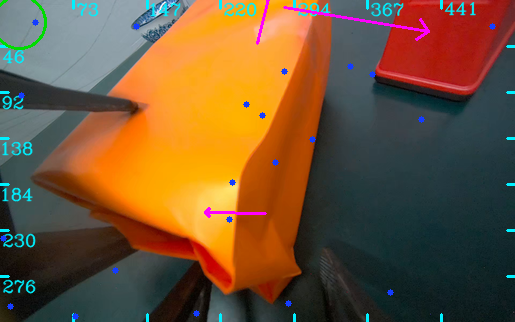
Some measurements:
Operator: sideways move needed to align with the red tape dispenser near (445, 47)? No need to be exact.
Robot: right 113 millimetres
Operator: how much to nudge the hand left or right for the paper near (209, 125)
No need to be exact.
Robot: left 20 millimetres
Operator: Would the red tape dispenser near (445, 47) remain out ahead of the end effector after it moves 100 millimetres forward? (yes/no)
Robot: no
